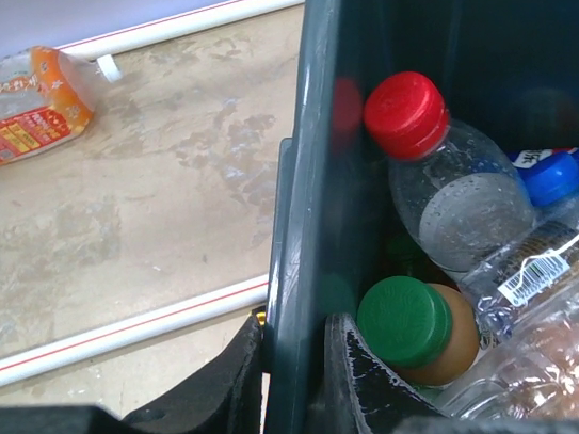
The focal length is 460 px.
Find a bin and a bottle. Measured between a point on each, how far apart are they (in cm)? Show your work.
Bin: at (567, 65), depth ≈ 21.7 cm
Bottle: at (14, 106), depth ≈ 49.5 cm
Gap in the image plane ≈ 46.1 cm
Depth gap = 49.5 - 21.7 = 27.8 cm
Distance = √(gap in the image plane² + depth gap²) = √(46.1² + 27.8²) = 53.8 cm
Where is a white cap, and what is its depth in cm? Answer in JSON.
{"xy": [109, 68], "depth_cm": 53.4}
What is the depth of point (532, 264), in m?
0.213
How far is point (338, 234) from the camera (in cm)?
14.3
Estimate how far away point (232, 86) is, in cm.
58.0
